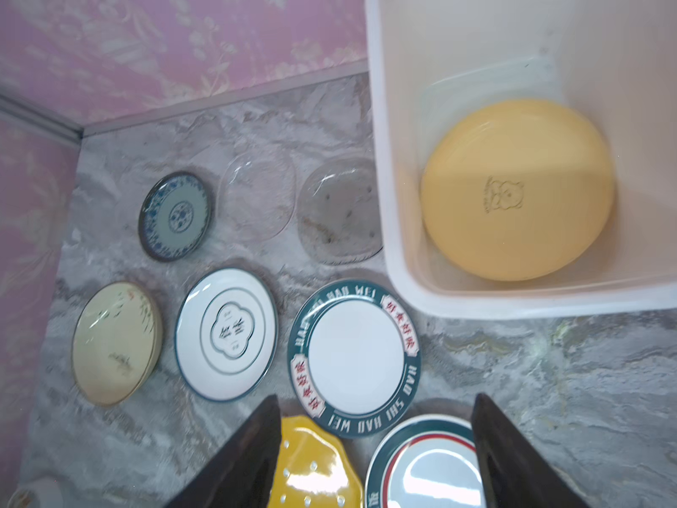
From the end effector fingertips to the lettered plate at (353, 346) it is 295 mm.
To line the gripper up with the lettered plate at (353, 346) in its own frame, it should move 27 mm left and 190 mm down.
